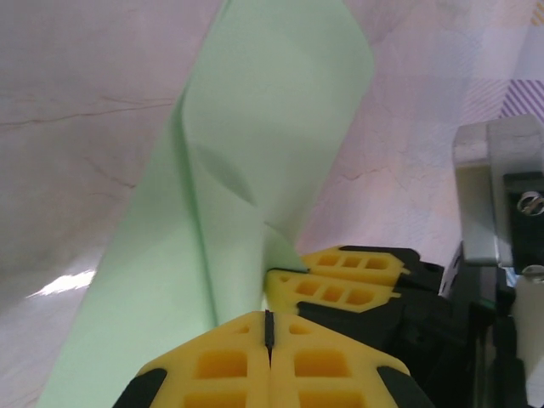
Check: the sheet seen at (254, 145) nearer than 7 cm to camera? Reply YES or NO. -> NO
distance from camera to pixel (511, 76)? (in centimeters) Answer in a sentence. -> Pixel (511, 76) sits about 52.2 cm away.
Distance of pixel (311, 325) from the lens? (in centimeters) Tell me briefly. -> Estimated at 8.0 cm.
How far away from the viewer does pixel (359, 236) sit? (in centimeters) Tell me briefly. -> Roughly 24.5 cm from the viewpoint.
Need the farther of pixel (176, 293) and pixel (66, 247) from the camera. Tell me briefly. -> pixel (176, 293)
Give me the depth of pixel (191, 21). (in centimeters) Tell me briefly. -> 10.1 cm from the camera.
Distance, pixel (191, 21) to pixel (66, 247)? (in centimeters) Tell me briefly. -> About 7.6 cm, straight-line.
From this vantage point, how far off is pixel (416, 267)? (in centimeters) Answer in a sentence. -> It's roughly 14.4 cm from the lens.
